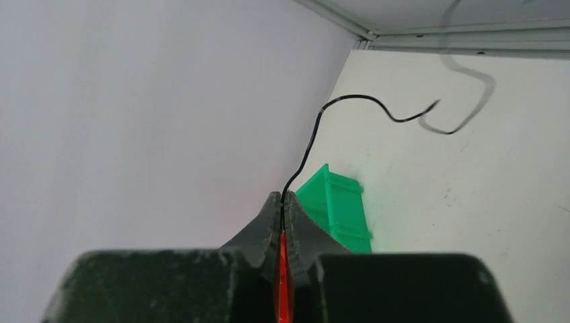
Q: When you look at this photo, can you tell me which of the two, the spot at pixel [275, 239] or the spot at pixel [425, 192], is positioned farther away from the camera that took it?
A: spot at pixel [425, 192]
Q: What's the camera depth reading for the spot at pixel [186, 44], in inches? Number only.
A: 24.8
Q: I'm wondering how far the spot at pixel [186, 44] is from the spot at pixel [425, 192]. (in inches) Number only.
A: 21.9
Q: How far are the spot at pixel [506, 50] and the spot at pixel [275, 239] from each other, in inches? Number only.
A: 17.4
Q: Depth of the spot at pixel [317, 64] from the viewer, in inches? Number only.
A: 28.4
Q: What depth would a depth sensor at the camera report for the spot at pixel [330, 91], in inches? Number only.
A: 29.9
